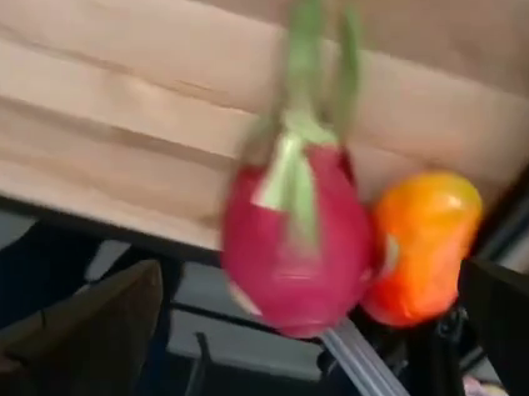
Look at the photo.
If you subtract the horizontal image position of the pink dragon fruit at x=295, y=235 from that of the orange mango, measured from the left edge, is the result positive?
yes
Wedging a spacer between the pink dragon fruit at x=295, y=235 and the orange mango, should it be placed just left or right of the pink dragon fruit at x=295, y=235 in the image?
right
